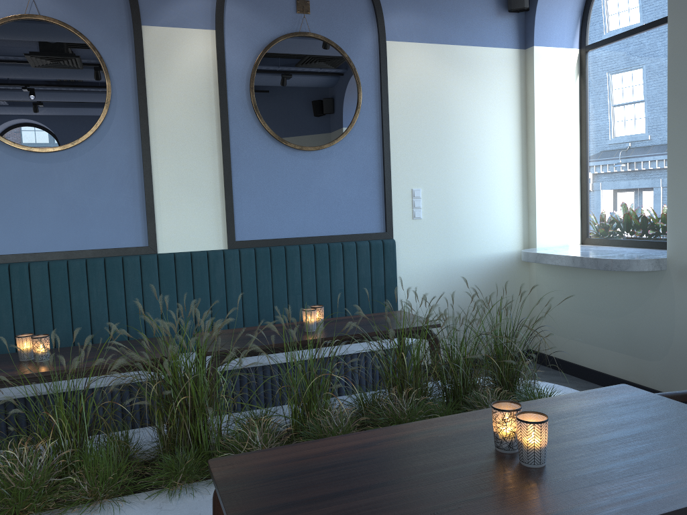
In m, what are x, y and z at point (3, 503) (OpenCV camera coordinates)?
(-1.07, 0.77, 1.86)

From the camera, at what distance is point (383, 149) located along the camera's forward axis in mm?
4621

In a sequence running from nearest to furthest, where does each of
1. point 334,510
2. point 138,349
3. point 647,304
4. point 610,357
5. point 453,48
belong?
point 334,510
point 138,349
point 647,304
point 610,357
point 453,48

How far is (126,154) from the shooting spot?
13.1ft

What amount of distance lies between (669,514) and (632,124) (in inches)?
161

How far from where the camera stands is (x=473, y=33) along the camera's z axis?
4.85 meters

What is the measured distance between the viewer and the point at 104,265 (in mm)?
3922

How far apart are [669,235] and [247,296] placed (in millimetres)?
2847

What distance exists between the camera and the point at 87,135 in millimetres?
3875

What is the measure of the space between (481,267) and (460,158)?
0.93 metres

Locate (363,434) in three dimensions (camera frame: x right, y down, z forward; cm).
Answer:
(6, 51, 172)

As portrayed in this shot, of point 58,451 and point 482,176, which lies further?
point 482,176

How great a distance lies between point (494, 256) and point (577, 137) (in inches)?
50.1

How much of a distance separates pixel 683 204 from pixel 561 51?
1947 mm

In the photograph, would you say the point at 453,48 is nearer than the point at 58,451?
No

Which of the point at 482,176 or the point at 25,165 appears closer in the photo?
the point at 25,165

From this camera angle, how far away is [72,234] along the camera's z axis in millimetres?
3905

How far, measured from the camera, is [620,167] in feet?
15.7

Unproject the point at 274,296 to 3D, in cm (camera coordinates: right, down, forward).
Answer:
(-50, 28, 433)

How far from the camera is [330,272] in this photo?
4.47 m

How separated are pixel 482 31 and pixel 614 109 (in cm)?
124

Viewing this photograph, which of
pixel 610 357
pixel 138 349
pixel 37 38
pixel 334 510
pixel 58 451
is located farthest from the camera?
pixel 610 357

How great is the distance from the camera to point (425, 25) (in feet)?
15.4
